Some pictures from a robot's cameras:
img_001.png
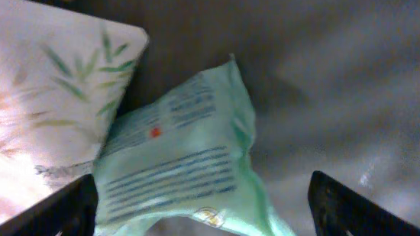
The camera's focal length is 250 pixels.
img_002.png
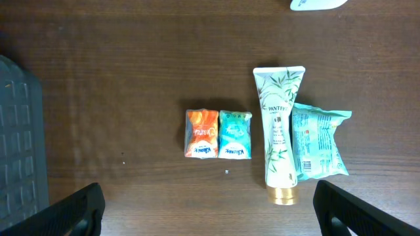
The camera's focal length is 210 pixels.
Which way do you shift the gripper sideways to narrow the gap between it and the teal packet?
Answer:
right
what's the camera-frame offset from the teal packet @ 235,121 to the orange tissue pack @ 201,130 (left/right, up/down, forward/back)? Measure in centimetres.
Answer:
5.1 centimetres to the left, then 1.5 centimetres down, then 0.2 centimetres forward
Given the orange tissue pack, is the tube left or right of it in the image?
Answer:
right
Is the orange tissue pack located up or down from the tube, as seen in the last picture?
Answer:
down
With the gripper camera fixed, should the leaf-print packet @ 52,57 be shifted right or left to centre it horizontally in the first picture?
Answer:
right
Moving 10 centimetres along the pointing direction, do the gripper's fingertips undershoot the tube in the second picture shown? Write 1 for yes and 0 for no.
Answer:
1
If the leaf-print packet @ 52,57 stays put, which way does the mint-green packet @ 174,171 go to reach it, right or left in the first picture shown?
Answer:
left
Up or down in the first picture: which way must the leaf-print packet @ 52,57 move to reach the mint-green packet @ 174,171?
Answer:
down
